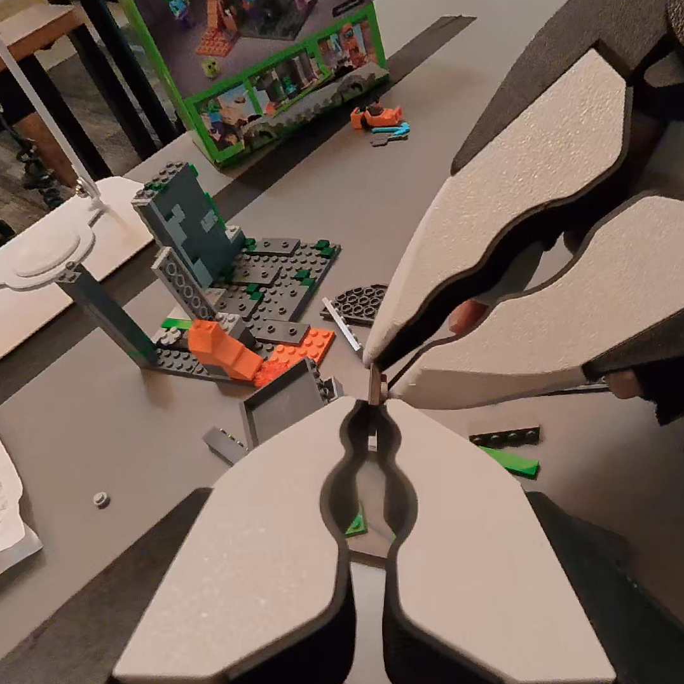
Please tell me the depth of the point at 285,446 as seen from the camera.
Options: 21.5 centimetres | 10.5 centimetres | 5.2 centimetres | 2.5 centimetres
Answer:
10.5 centimetres
How far from the camera would you say the point at 45,296 is?
Options: 11.6 centimetres | 89.0 centimetres | 22.9 centimetres | 45.1 centimetres
Answer:
45.1 centimetres
Say the depth of the point at 360,662.
Options: 18.1 centimetres | 8.4 centimetres
Answer:
18.1 centimetres
